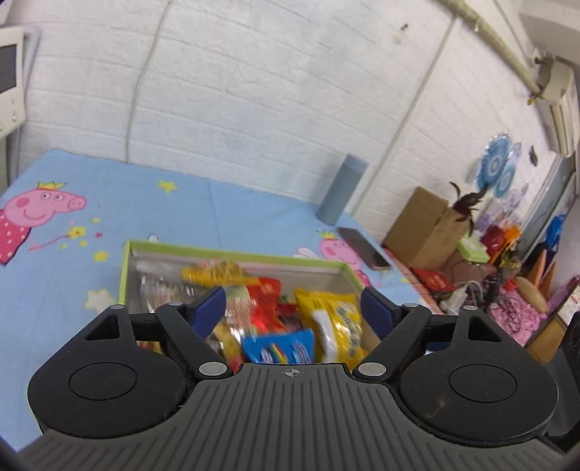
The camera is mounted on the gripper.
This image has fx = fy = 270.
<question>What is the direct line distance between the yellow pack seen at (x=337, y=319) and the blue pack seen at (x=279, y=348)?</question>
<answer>about 3 in</answer>
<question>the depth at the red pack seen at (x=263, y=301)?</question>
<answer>about 11 in</answer>
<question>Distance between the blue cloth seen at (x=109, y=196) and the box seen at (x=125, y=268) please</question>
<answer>about 11 in</answer>
